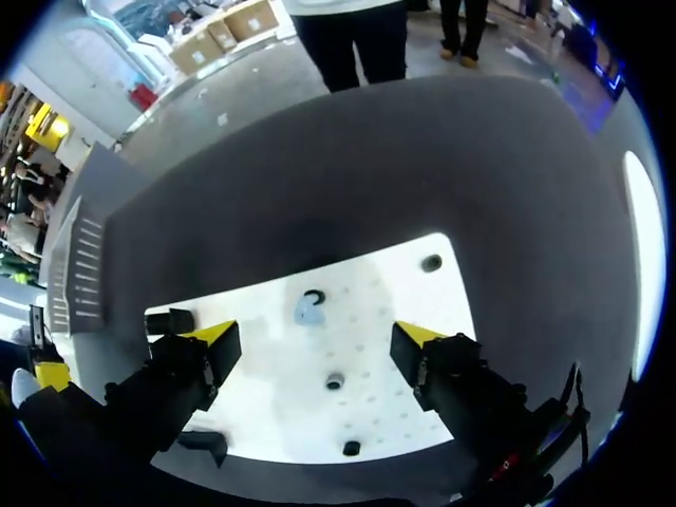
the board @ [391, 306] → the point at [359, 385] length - 57 millimetres
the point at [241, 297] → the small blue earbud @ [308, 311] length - 56 millimetres
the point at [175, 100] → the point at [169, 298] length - 3036 millimetres
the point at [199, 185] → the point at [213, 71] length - 2806 millimetres
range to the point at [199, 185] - 213 millimetres
